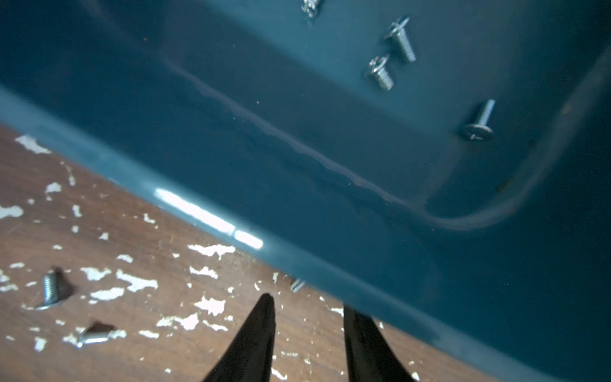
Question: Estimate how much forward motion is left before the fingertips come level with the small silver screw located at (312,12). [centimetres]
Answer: around 4.7 centimetres

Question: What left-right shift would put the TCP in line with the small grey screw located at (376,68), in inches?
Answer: 1.1 inches to the right

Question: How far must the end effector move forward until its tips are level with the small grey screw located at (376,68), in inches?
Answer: around 1.6 inches

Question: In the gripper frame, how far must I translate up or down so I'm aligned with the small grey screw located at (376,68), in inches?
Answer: 3.5 inches up

